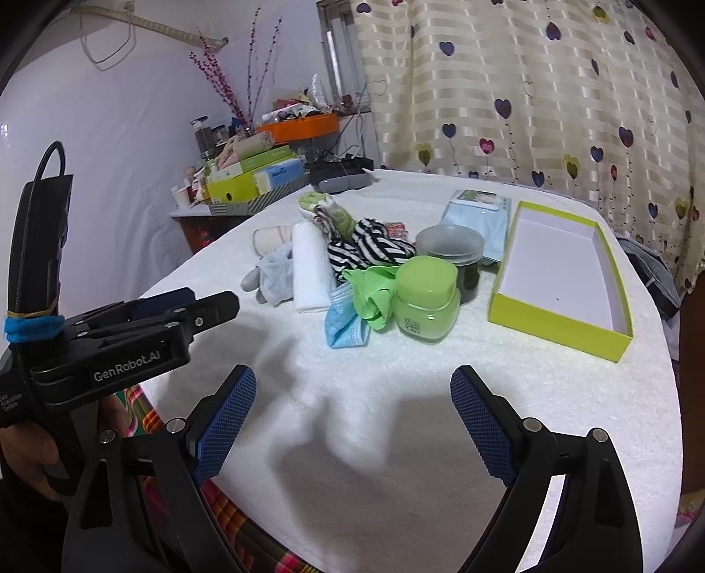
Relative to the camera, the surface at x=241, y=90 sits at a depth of 85.6 centimetres.
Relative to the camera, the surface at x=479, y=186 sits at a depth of 52.9 centimetres.
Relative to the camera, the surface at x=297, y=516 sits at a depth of 12.8 centimetres.
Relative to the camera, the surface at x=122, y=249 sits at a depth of 85.7 centimetres.
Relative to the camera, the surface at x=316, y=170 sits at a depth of 59.8 centimetres.
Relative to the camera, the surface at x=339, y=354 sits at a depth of 23.4 centimetres.
